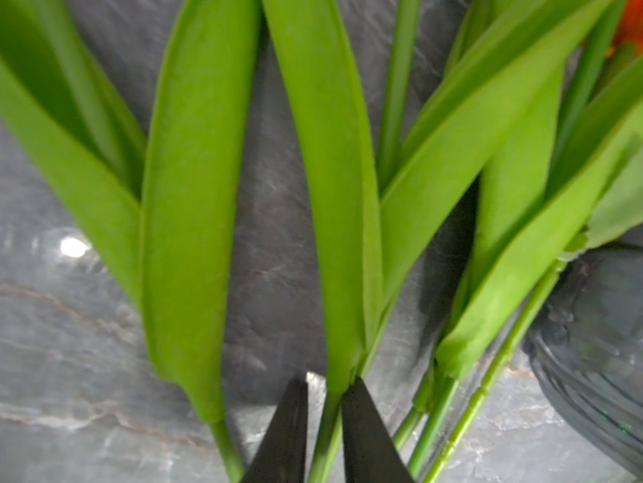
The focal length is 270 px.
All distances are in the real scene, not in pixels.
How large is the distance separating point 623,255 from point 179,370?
0.148m

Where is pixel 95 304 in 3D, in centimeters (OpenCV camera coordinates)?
(-5.9, 1.6, 7.1)

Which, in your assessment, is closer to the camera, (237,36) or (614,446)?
(237,36)

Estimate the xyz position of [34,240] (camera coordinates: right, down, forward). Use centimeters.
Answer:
(-6.8, 0.0, 6.3)

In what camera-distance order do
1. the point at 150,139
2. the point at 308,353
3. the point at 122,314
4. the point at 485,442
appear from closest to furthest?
the point at 150,139 < the point at 122,314 < the point at 308,353 < the point at 485,442

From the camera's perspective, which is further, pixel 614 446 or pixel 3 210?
pixel 614 446

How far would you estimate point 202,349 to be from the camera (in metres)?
0.068

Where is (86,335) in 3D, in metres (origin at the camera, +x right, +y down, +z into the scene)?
(-0.063, 0.024, 0.072)

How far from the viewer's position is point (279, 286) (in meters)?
0.085

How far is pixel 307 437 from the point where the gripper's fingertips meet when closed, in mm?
16

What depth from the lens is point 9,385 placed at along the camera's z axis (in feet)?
0.231

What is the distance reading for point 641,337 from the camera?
9.0 cm

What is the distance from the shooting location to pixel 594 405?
4.01 inches

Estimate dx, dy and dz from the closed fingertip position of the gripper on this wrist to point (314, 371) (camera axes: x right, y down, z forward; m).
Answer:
(-0.002, -0.006, 0.002)

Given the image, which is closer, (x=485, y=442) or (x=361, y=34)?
(x=361, y=34)

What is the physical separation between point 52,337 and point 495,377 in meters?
0.156

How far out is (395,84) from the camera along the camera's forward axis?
73 mm

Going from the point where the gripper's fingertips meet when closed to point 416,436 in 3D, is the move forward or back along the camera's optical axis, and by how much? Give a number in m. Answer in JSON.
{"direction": "forward", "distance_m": 0.029}

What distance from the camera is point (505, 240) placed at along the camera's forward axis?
0.245 feet

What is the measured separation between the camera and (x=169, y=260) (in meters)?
0.059

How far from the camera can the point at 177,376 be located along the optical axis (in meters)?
0.068

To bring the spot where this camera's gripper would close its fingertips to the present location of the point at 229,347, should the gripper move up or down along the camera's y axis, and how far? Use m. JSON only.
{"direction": "up", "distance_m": 0.018}

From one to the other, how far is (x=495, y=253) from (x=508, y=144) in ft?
0.091

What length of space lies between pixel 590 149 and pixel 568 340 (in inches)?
3.00

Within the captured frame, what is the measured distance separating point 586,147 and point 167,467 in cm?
15.2

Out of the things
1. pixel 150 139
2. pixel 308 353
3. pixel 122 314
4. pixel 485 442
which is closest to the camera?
pixel 150 139
